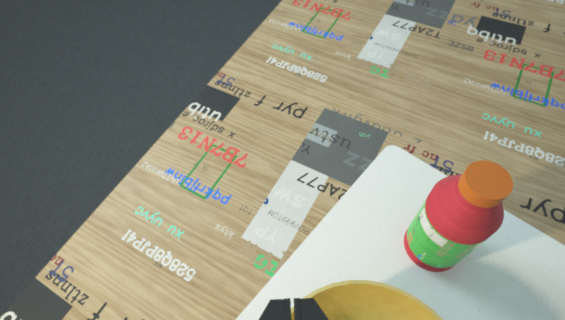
The bottle at <458, 216> is located 177 millimetres from the end effector's fingertips.
The tool-frame vertical offset from the gripper line to the point at <380, 92> comes out to 6 millimetres up.
Relative to the jaws, the side-to-side position of the point at <380, 92> is 126 millimetres right.
Looking down the gripper's axis, the fingertips are behind the point at <340, 211> by 230 millimetres.
Relative to the end effector, the point at <261, 235> falls on the left.
